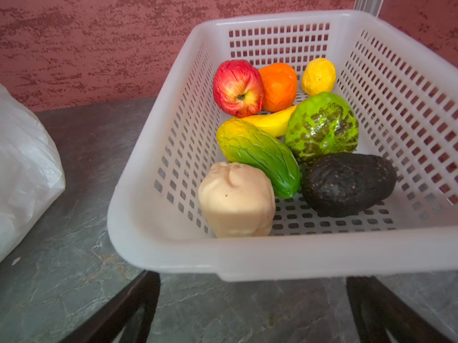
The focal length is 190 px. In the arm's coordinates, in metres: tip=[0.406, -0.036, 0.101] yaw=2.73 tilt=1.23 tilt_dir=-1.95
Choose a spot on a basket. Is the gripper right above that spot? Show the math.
Basket: at (305, 261)
Where the gripper would land: (251, 278)
Offset right in the image ≈ 0.026 m
Offset up in the image ≈ 0.004 m
Image right, in the arm's axes = (cos(yaw), sin(yaw)) = (cos(2.73), sin(2.73)) = (-0.916, 0.400)
Image up, in the arm's axes = (-sin(yaw), cos(yaw)) = (-0.400, -0.916)
Move = offset right · image right + offset up · image up = 0.026 · (-0.916, 0.400) + 0.004 · (-0.400, -0.916) = (-0.025, 0.007) m
New position = tip + move = (0.406, -0.036) + (-0.025, 0.007) = (0.381, -0.029) m
Distance to move = √((-0.025)² + 0.007²) = 0.026 m
Lined up (within 0.02 m)? 0.026 ≥ 0.02, so no
